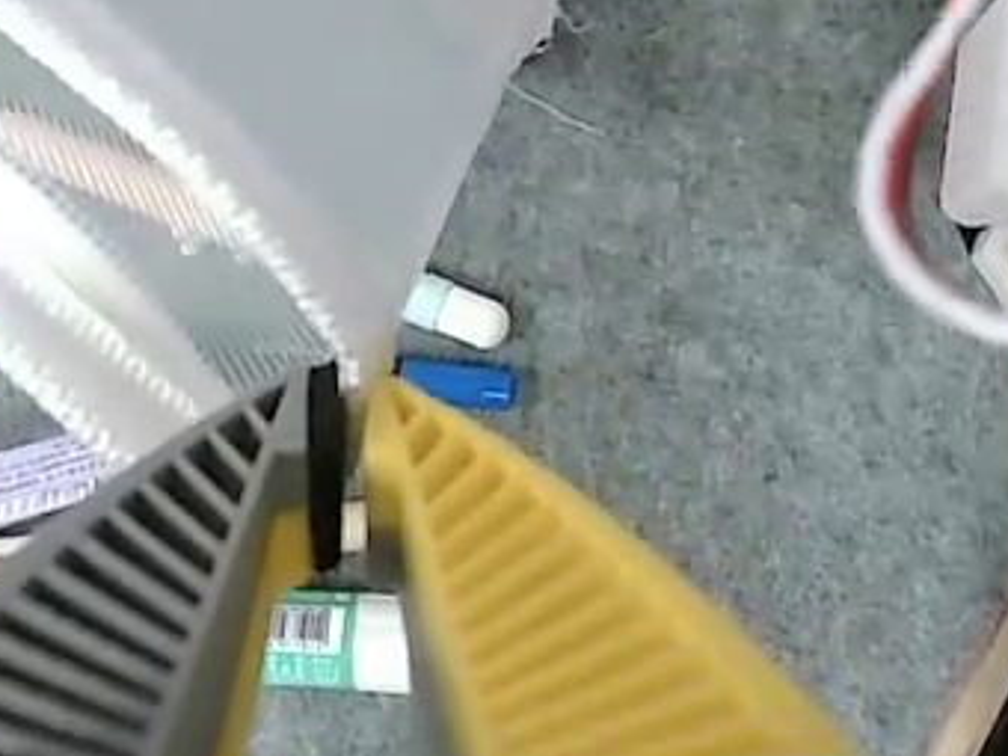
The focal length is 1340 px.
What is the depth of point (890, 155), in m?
0.30
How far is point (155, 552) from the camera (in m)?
0.10
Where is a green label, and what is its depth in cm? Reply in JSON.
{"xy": [324, 638], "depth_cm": 28.1}
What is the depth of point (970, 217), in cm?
27.6
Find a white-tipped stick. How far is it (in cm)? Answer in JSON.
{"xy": [455, 306], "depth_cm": 29.6}
